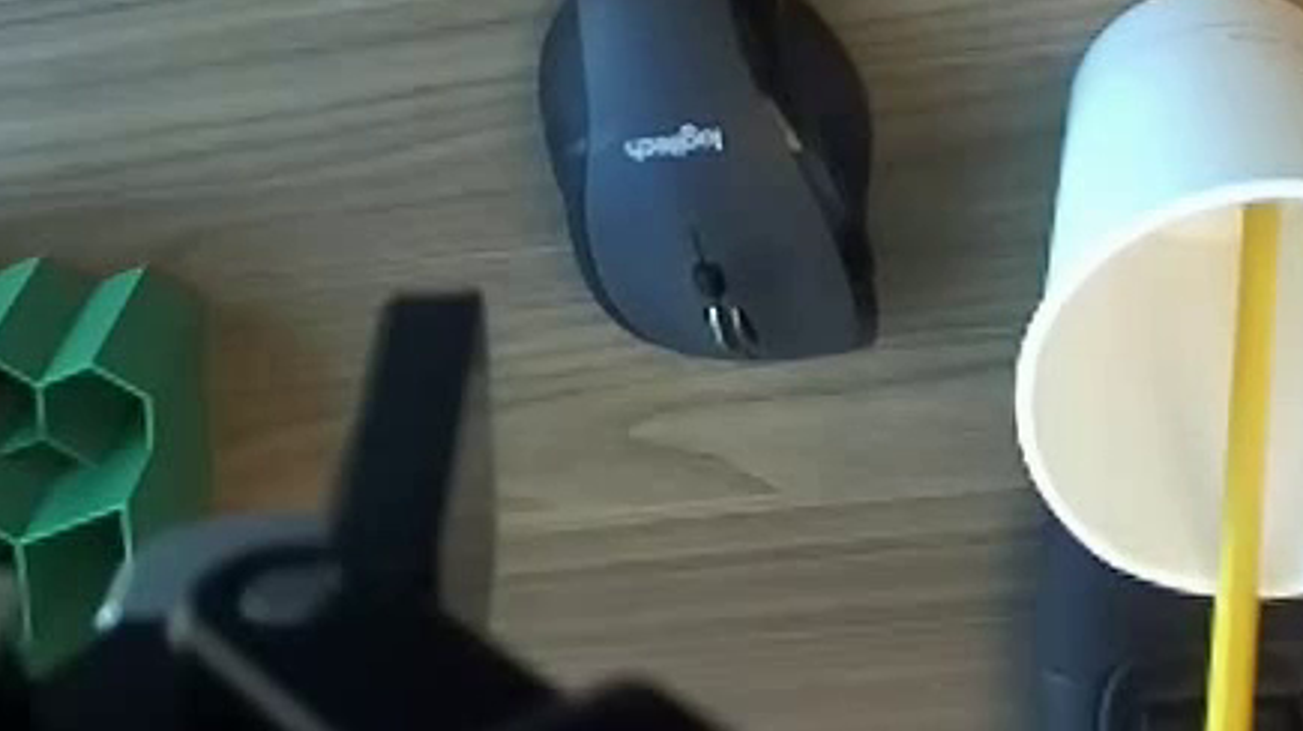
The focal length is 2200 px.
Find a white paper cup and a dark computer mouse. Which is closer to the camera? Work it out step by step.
White paper cup: at (1226, 118), depth ≈ 40.3 cm
Dark computer mouse: at (708, 127), depth ≈ 45.2 cm
Comparison: 40.3 < 45.2
Closer to the camera: white paper cup
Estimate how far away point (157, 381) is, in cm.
51.7
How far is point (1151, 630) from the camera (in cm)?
52.3
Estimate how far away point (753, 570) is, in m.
0.555
